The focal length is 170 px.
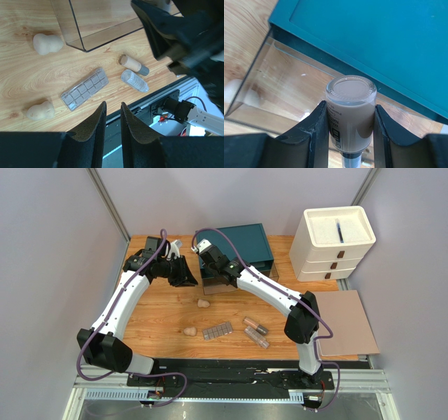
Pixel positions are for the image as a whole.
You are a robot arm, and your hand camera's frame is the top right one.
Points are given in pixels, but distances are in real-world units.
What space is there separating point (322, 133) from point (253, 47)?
0.827ft

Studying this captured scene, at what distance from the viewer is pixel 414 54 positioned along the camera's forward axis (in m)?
0.206

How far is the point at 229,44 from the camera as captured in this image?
285mm

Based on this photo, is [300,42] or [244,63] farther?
[244,63]

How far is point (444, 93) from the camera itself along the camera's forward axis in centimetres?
22.6

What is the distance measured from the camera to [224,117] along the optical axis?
5.99 inches

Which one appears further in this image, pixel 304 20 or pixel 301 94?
pixel 301 94

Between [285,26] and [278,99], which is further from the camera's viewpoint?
[278,99]

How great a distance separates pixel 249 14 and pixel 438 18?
291 millimetres

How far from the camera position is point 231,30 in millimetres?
285

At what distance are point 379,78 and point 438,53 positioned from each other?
103 millimetres

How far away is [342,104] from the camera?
0.362 feet

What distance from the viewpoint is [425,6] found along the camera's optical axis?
0.207 m

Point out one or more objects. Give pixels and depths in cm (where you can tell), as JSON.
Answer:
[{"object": "clear drawer", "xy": [279, 91]}, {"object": "teal box", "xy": [401, 44], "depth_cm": 19.8}, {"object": "tan tube", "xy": [350, 91], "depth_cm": 11.9}]

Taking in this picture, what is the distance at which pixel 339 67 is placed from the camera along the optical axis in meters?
0.251

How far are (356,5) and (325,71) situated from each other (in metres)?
0.172

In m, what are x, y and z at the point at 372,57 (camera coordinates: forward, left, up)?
(0.187, -0.041, 0.029)

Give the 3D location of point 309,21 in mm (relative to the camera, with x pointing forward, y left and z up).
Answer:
(163, 24, 59)
